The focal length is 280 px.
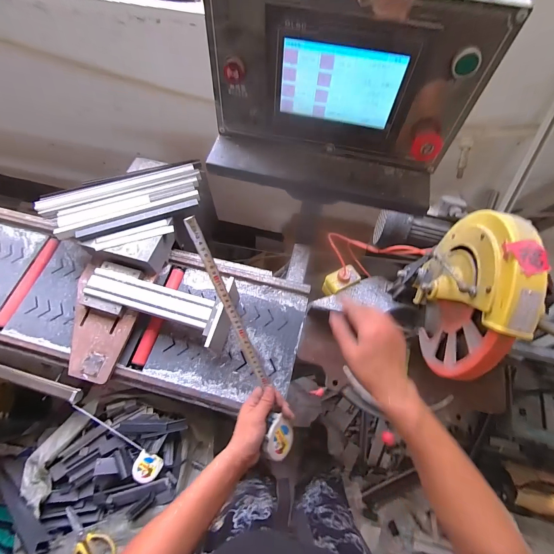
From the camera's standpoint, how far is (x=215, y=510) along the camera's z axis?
0.407 meters

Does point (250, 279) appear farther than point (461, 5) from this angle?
Yes

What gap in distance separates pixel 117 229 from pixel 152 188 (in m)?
0.173

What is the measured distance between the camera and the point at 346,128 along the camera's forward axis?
0.433 m

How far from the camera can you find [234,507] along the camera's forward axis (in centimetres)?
58.6

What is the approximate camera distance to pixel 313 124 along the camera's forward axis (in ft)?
1.437

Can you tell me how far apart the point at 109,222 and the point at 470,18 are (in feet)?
2.999

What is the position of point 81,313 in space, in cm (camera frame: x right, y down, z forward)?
(-56.3, 10.6, 81.8)

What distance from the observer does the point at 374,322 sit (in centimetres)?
38.1

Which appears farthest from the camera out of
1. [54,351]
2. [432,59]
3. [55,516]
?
[54,351]

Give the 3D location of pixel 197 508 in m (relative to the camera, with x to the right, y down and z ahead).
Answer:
(-0.111, 0.322, 0.397)

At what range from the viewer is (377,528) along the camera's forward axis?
3.931 feet

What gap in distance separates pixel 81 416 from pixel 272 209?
3.693 feet

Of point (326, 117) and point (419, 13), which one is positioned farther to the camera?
point (326, 117)

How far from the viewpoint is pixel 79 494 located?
0.750 m

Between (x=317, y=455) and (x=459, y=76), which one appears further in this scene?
(x=317, y=455)

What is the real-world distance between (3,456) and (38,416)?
23.3 cm

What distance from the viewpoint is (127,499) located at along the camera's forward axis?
29.02 inches

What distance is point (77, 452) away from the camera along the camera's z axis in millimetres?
771

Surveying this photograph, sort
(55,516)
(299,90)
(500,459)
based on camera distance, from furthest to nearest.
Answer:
1. (500,459)
2. (55,516)
3. (299,90)

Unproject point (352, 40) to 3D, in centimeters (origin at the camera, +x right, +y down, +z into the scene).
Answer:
(9.2, -28.7, 34.5)

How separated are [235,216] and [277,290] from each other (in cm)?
66.6

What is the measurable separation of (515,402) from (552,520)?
1.594 feet
